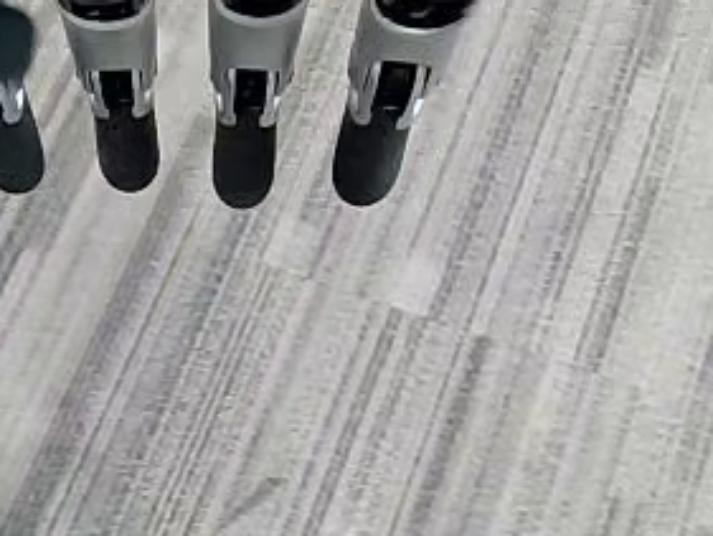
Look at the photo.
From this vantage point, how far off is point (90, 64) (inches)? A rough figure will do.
It's 6 inches away.

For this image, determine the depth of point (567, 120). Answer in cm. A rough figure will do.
Close to 72 centimetres.

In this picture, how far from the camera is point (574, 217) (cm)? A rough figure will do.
About 69 centimetres from the camera.

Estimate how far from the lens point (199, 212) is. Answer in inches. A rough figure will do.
26 inches.

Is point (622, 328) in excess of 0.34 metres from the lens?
yep

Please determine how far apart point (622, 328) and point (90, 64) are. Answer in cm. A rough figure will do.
56 centimetres

